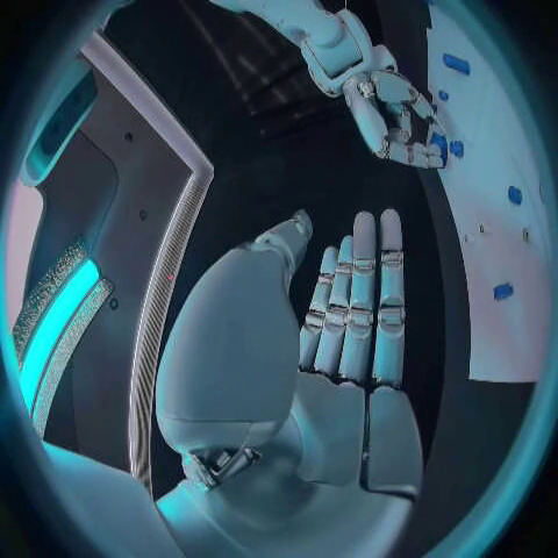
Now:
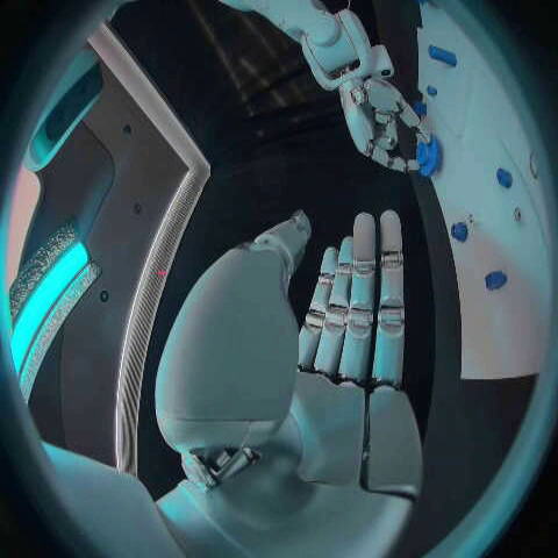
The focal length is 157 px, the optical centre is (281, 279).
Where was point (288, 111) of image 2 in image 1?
[290, 107]
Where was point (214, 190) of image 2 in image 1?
[218, 191]
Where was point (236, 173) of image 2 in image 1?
[240, 174]
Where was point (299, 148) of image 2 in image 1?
[302, 145]
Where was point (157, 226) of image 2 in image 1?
[163, 230]
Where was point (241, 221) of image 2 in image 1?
[247, 222]
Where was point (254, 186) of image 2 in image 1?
[258, 186]
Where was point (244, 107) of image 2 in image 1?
[246, 106]
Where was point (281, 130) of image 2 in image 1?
[284, 128]
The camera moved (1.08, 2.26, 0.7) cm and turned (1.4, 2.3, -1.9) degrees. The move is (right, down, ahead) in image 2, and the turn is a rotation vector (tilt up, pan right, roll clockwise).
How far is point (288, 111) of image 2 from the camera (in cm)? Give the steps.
In image 1: (290, 107)
Lens distortion: too large to triangulate
Depth ≈ 108.1 cm
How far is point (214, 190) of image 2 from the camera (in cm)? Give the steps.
In image 1: (218, 191)
Lens distortion: too large to triangulate
Depth ≈ 136.1 cm
